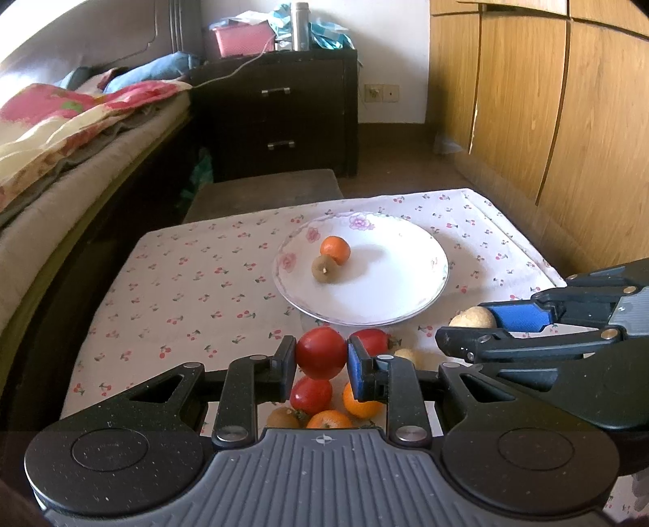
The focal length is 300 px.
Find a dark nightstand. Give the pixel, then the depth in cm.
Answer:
(284, 114), 92.1 cm

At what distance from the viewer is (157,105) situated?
1.983 feet

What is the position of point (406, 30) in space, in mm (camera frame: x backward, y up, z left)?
(-1027, 1127, -385)

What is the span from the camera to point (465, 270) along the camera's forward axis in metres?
0.340

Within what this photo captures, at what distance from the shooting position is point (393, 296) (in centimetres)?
31.0

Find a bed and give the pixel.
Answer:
(61, 142)

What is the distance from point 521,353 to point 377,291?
21.9cm

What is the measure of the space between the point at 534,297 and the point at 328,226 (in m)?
0.274

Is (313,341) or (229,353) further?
(229,353)

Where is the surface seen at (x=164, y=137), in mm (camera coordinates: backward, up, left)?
(-657, 356, 411)

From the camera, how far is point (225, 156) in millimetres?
980

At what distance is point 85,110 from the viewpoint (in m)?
0.507

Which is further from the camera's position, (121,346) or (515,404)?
(121,346)

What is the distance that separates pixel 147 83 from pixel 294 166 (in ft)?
1.970

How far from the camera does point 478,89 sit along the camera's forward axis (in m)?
0.866

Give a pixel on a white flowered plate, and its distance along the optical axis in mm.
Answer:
(385, 284), 325 mm

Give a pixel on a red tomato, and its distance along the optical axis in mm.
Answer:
[321, 349], 143 mm

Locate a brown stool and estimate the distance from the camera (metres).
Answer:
(264, 191), 0.532 metres

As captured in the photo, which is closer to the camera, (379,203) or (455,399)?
(455,399)

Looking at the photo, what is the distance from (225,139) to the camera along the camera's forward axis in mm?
940

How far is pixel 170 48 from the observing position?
33.19 inches

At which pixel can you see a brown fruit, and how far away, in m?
(282,418), 0.203 m

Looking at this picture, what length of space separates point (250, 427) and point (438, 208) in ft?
1.481
